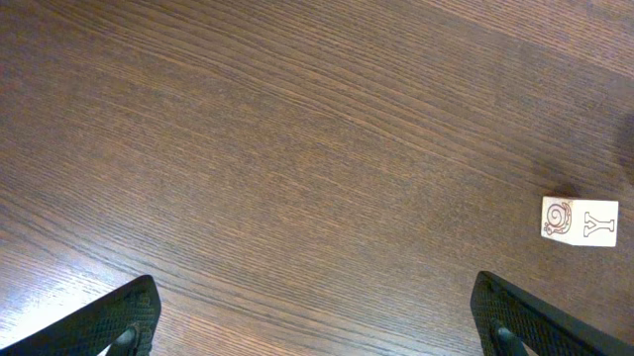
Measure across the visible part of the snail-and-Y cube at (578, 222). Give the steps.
Real size ≈ 3.1 cm
Endpoints: (577, 245), (580, 199)
Apparent size = √((580 - 577)² + (245 - 199)²) = 46 px
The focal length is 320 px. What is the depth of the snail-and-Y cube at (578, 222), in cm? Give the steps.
Depth = focal length · real size / apparent size = 320 · 3.1 / 46 = 21.6 cm
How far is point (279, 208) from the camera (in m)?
0.24
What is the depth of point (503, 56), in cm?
23.9
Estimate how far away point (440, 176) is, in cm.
24.1
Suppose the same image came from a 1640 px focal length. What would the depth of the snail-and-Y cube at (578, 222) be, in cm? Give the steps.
Depth = focal length · real size / apparent size = 1640 · 3.1 / 46 = 110.5 cm
